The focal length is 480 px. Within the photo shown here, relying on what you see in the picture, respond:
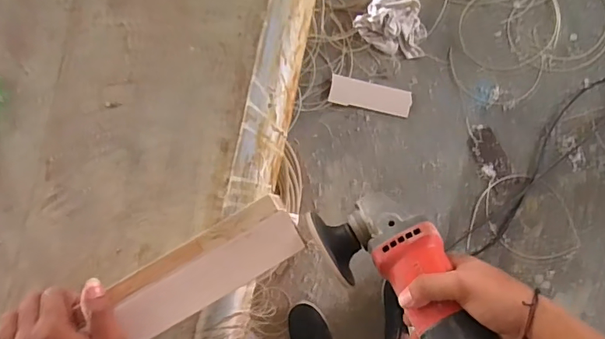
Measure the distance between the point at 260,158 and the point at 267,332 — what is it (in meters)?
0.823

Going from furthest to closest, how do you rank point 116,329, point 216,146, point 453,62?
point 453,62 → point 216,146 → point 116,329

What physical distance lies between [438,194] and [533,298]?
0.907 metres

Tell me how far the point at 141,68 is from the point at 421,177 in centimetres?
88.3

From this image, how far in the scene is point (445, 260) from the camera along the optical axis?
0.416m

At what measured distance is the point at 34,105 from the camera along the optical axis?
1.789ft

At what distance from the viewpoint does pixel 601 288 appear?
1.131 metres

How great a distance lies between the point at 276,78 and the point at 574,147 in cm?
97.0

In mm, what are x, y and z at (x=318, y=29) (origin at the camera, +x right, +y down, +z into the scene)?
(51, -381, 1355)

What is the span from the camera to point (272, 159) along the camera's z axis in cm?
62.9

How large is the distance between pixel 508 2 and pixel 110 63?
1123 millimetres

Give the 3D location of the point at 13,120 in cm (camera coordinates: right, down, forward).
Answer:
(-29.3, -4.8, 54.7)

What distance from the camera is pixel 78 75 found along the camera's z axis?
543 millimetres

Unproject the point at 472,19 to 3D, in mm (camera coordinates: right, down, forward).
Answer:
(469, -409, 1294)

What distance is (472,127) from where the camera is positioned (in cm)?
124.7

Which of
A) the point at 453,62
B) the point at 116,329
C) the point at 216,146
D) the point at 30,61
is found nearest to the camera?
the point at 116,329

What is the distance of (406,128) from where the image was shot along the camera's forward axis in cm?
128.1

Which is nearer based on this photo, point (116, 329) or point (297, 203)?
point (116, 329)

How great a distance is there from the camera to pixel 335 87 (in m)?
1.334

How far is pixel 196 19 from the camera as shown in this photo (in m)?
0.525

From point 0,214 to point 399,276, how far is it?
0.416 m

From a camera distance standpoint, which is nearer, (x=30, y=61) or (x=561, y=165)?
(x=30, y=61)

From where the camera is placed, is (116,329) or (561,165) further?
(561,165)
